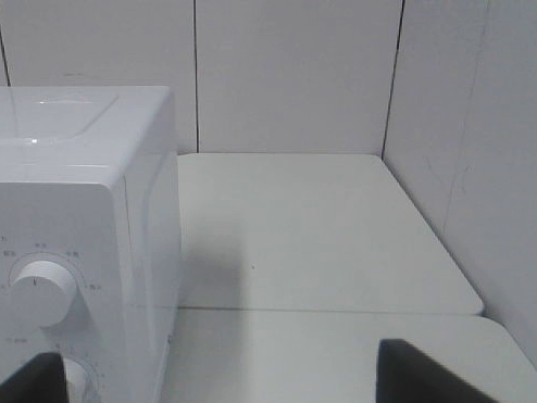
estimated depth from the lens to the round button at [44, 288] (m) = 0.316
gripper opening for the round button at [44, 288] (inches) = 1.3
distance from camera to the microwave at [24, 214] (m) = 0.308
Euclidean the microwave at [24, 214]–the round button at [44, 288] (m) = 0.044
